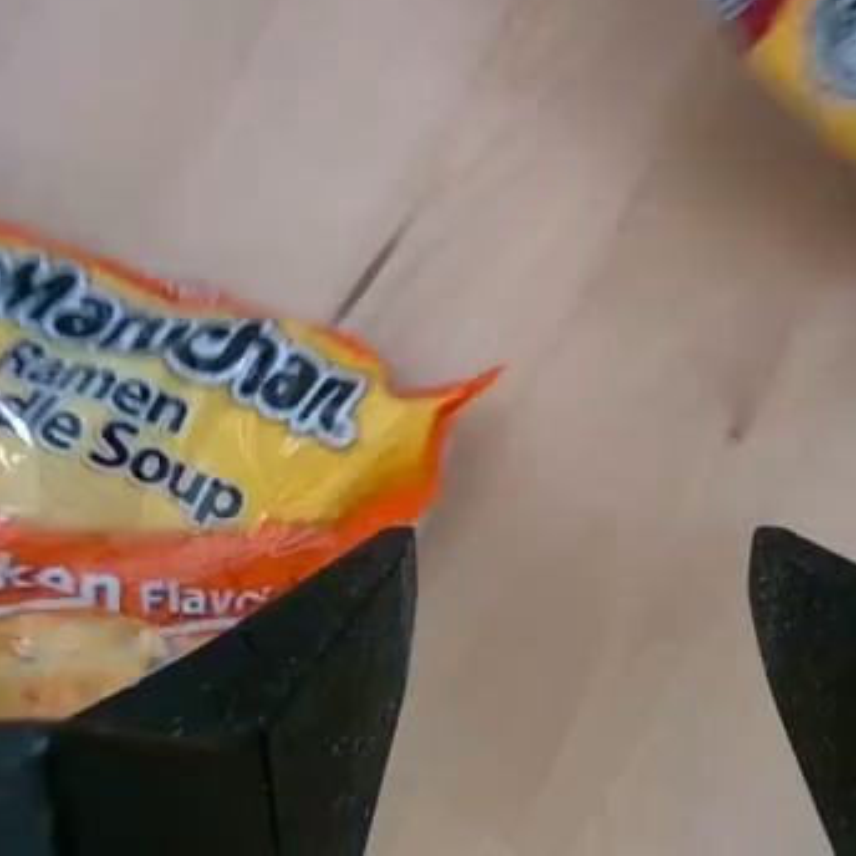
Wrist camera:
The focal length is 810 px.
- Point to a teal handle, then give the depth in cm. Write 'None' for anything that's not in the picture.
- None
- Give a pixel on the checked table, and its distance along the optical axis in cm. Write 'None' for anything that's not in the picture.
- None
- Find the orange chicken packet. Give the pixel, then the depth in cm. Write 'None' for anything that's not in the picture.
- [75, 508], 13 cm
